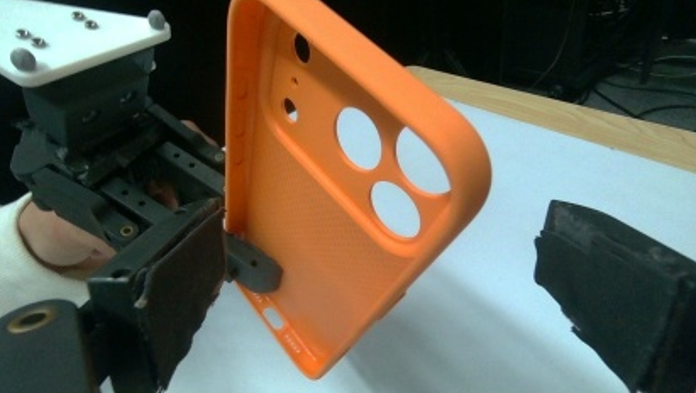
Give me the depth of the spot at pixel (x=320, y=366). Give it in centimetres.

It's 16.3 centimetres away.

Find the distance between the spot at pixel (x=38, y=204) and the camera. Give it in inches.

6.9 inches or so.

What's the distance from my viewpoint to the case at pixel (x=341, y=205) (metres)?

Depth: 0.113 metres.

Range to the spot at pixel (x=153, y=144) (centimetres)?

Close to 19.0 centimetres.

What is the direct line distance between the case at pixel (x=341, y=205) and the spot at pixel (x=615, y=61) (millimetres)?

Best guess: 2017 millimetres.

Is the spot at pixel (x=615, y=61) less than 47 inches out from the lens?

no

